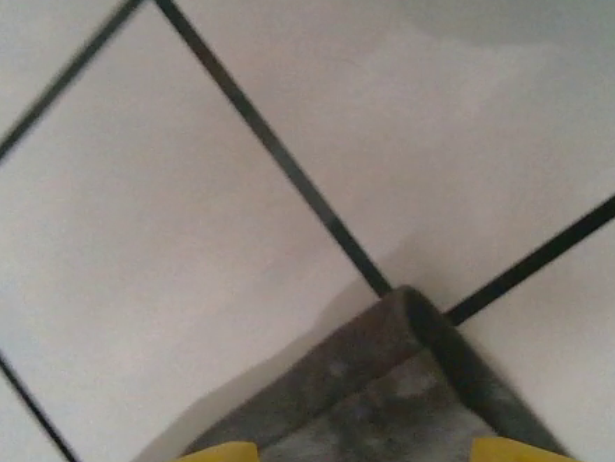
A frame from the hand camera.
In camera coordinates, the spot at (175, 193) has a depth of 133 millimeters.
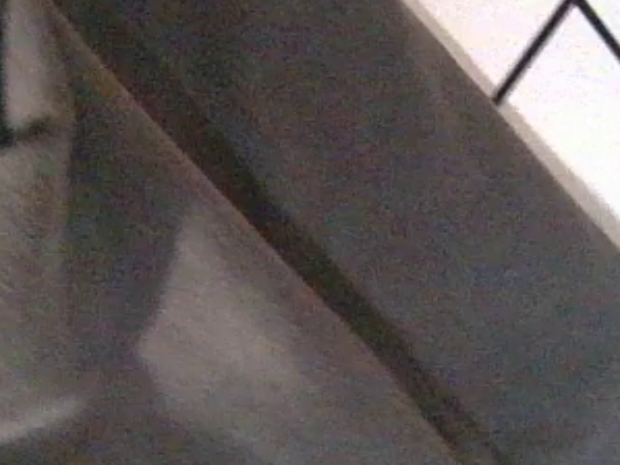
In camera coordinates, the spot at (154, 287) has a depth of 179 millimeters.
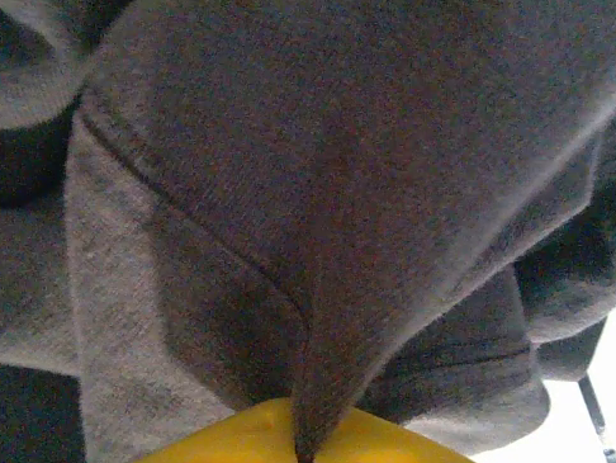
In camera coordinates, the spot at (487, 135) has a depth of 87 millimeters.
